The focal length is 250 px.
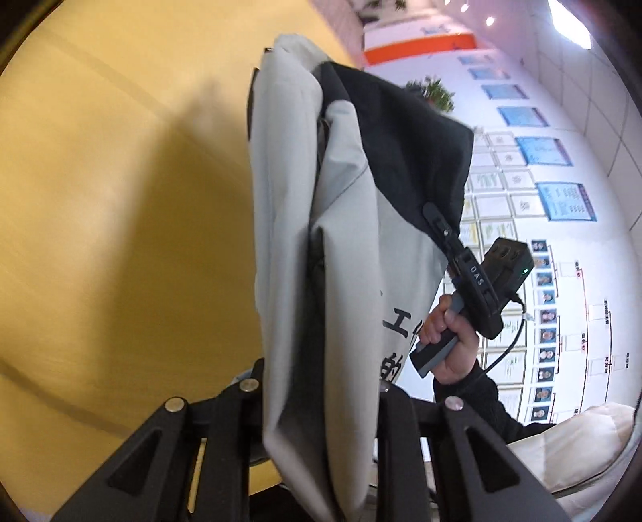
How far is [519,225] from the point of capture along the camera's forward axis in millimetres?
1360

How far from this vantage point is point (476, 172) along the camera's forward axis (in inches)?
67.20

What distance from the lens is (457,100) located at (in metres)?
2.140

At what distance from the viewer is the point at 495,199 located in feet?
5.037

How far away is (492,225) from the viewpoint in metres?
1.492

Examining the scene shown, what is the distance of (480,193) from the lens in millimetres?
1627

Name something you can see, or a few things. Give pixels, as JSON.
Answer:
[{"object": "light grey garment", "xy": [289, 249]}, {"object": "yellow table", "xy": [120, 241]}, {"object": "black shoulder panel", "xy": [401, 133]}]
